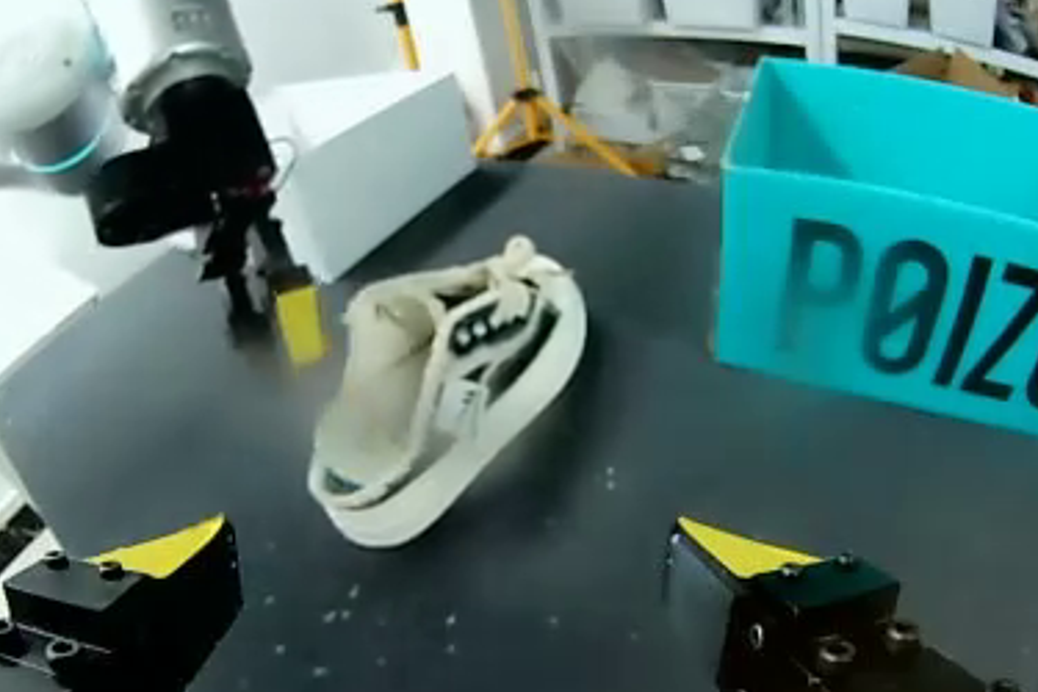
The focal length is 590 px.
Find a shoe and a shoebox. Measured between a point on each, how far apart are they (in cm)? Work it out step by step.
Shoe: at (447, 388), depth ≈ 35.2 cm
Shoebox: at (950, 294), depth ≈ 25.8 cm
Offset in the image plane ≈ 30.6 cm
Depth offset = 35.2 − 25.8 = 9.4 cm
Total distance = √(offset in the image plane² + depth offset²) = √(30.6² + 9.4²) = 32.0 cm
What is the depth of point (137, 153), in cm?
28.4
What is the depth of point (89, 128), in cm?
34.0
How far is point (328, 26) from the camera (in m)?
1.941
